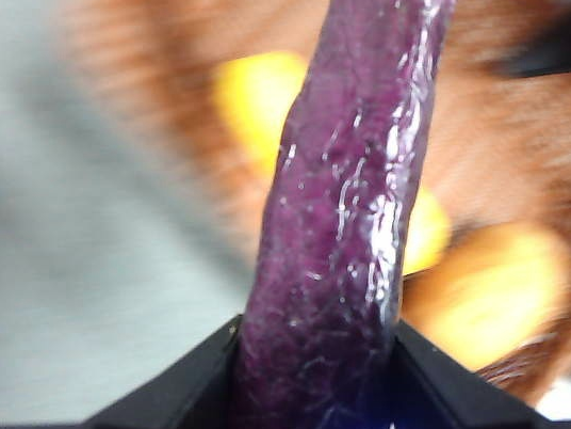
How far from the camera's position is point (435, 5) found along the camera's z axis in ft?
0.369

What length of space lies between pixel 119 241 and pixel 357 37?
0.268m

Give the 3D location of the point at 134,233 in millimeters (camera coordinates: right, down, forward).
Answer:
(-105, 13, 346)

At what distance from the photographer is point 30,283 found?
12.14 inches

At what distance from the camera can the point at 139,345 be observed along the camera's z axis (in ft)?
1.049

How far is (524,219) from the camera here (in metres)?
0.332

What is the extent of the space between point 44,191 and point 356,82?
11.12 inches

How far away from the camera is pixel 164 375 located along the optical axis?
10.2cm

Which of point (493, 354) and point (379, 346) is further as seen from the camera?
point (493, 354)

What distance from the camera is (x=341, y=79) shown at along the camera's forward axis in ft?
0.372

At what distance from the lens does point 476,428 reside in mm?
83

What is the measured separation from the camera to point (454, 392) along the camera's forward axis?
0.310ft

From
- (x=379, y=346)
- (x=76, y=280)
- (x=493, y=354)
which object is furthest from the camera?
(x=76, y=280)

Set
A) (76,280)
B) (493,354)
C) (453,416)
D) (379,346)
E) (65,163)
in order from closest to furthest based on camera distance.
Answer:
(453,416) < (379,346) < (493,354) < (76,280) < (65,163)

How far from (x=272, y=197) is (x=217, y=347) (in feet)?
0.131

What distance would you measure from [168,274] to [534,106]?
279mm

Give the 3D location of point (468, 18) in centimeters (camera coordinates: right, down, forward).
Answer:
(12.0, -12.8, 31.7)

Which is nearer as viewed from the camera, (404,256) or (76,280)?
(404,256)

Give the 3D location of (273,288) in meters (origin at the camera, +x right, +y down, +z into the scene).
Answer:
(-0.003, 0.018, 0.114)

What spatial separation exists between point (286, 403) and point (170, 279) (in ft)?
0.810

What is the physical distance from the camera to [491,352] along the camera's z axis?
0.269m

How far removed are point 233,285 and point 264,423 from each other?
0.822 feet

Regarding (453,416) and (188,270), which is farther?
(188,270)
